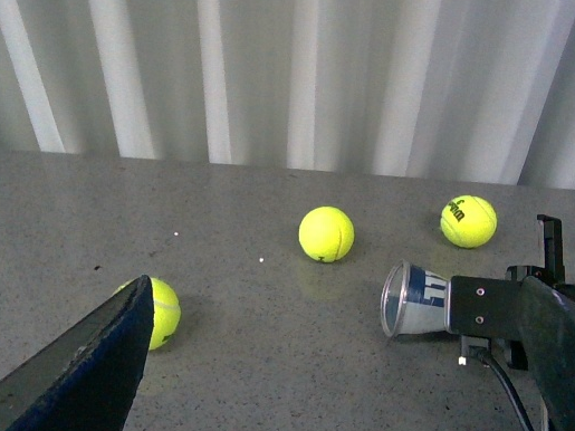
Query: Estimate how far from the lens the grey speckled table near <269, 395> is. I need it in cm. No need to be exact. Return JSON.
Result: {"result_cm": 39}
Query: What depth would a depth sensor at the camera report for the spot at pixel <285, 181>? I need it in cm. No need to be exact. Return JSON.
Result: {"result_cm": 72}
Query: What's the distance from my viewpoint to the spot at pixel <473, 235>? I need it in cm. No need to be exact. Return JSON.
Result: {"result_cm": 56}
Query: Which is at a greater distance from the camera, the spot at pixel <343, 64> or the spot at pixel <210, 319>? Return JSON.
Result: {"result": "spot at pixel <343, 64>"}
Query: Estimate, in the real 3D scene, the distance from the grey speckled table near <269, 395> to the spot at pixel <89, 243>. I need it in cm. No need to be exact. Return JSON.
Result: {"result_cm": 31}
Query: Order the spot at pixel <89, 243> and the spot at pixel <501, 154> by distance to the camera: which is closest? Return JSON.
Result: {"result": "spot at pixel <89, 243>"}
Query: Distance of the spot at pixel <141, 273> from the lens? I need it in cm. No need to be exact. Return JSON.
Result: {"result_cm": 52}
